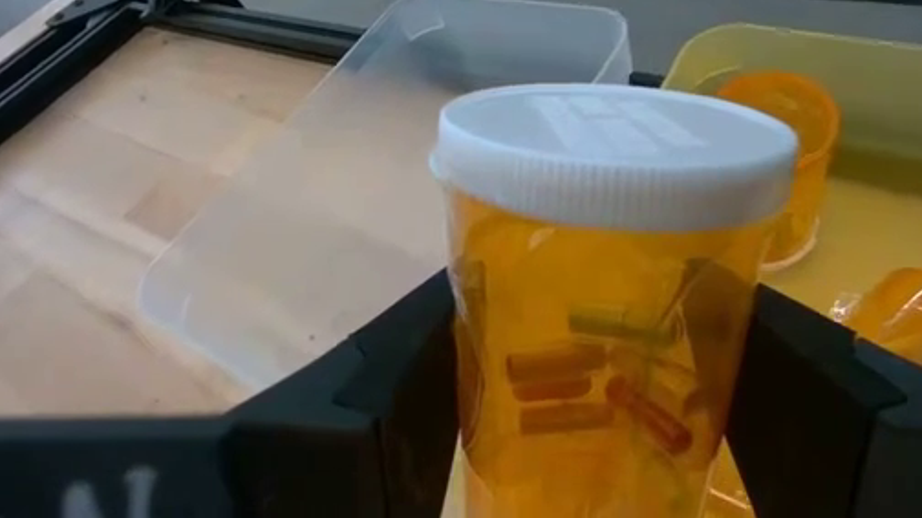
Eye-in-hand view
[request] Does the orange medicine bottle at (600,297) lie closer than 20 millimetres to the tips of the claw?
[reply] no
